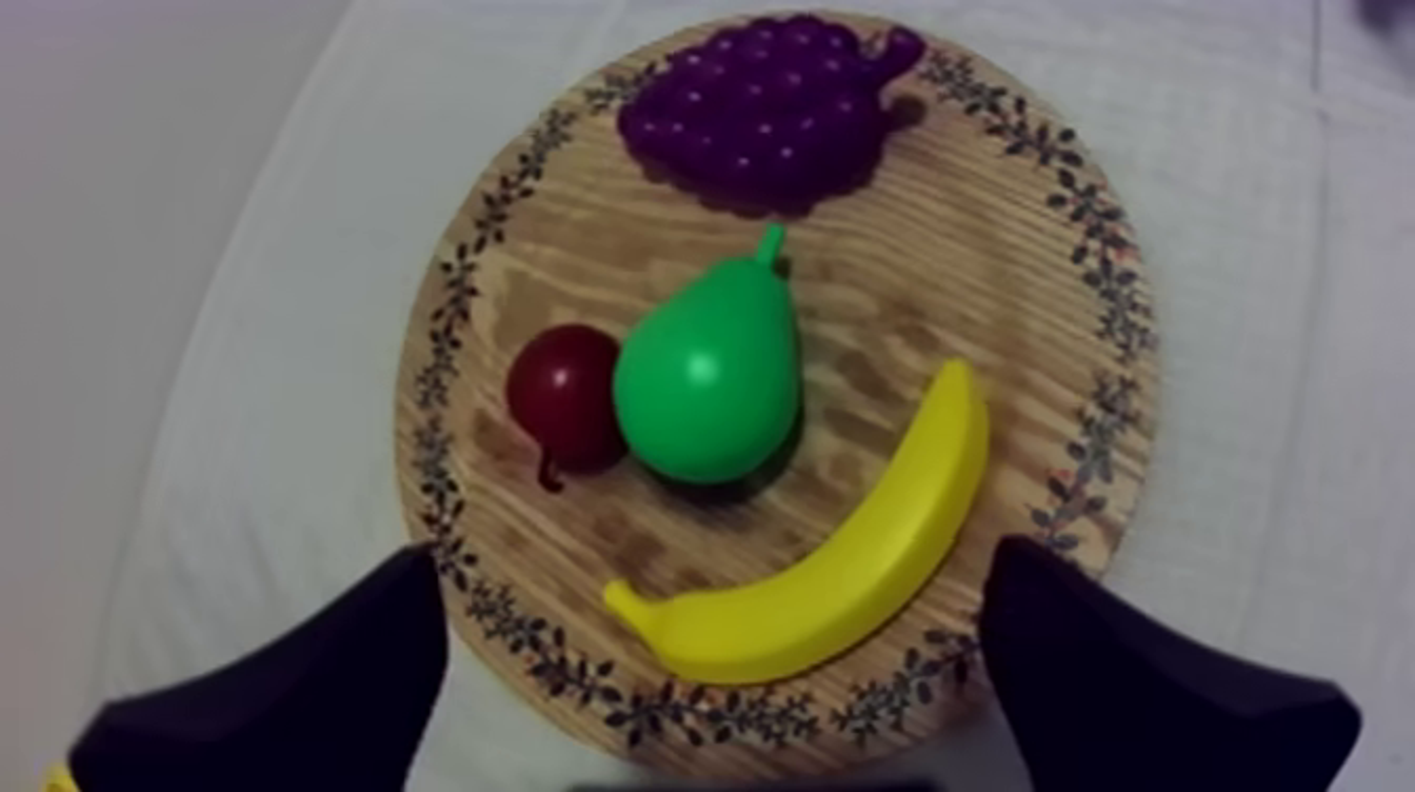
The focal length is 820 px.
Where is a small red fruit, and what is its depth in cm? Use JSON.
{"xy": [563, 397], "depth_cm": 30.4}
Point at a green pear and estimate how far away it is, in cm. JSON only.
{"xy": [712, 375], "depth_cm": 27.0}
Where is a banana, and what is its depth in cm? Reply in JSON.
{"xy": [843, 550], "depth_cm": 25.8}
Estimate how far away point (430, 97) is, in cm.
44.7
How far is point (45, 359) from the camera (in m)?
0.385
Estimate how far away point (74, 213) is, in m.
0.381
